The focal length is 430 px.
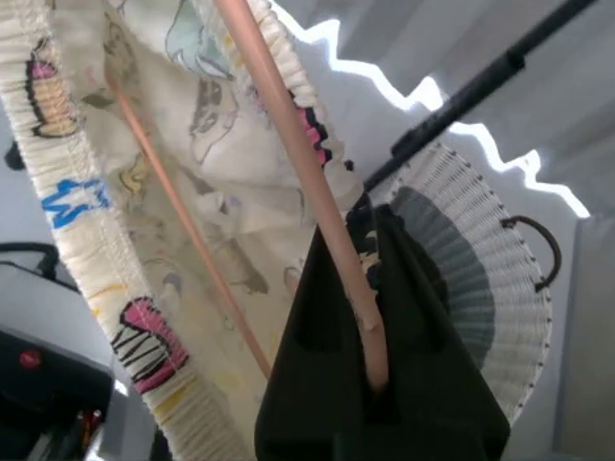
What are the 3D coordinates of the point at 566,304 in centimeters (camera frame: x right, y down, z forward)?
(85.6, 24.5, 137.7)

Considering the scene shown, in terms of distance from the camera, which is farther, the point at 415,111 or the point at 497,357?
the point at 415,111

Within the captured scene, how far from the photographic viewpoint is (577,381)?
1274mm

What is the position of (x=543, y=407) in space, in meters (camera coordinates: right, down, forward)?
(0.717, 0.539, 1.269)

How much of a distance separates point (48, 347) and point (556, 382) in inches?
54.17

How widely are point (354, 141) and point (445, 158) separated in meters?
0.466

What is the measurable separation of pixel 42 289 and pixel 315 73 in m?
0.881

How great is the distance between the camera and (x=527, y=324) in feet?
2.684

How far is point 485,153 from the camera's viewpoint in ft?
4.438

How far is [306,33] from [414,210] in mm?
632

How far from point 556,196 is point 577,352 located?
50.5 centimetres

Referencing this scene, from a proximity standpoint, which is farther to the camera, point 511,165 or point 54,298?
point 511,165

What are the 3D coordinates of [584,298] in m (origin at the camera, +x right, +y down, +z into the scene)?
(0.904, 0.221, 1.362)

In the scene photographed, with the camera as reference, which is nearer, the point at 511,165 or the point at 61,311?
the point at 61,311

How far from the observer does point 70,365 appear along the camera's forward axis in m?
0.726

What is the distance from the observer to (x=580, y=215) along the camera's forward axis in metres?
1.414

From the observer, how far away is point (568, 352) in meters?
1.334

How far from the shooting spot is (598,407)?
1.193 m

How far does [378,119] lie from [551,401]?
3.320 feet

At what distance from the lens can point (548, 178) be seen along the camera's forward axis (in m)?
1.396

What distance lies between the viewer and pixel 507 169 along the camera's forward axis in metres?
1.364
